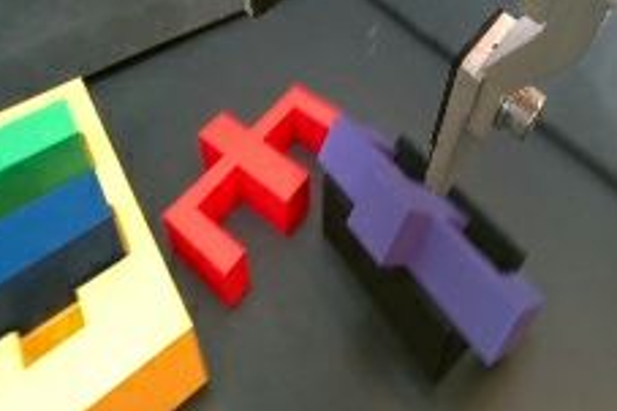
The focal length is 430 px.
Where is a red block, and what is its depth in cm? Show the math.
Location: (254, 164)
Edges: (198, 140), (301, 221)
Apparent size = √((301 - 198)² + (221 - 140)²) = 131 px
True size ≈ 10.6 cm
Depth = focal length × true size / apparent size = 430 × 10.6 / 131 = 34.8 cm
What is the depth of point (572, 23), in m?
0.084
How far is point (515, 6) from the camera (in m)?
0.448
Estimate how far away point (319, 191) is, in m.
0.372
